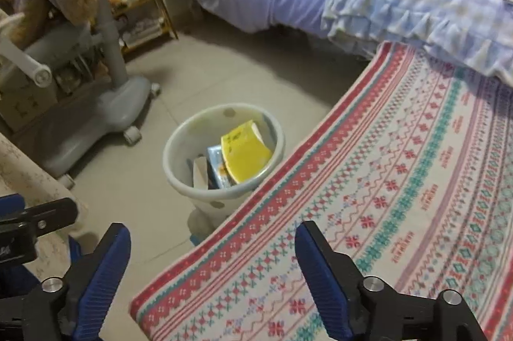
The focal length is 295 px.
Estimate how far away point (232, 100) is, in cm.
105.3
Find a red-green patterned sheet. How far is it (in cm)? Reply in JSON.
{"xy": [389, 197], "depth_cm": 26.4}
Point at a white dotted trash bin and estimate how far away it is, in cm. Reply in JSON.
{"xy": [181, 150], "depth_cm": 52.8}
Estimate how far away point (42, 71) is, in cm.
76.6
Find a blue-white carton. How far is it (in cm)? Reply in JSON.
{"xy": [217, 163], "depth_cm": 49.8}
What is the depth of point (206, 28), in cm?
171.6
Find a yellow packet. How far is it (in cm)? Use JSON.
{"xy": [246, 152], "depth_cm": 46.7}
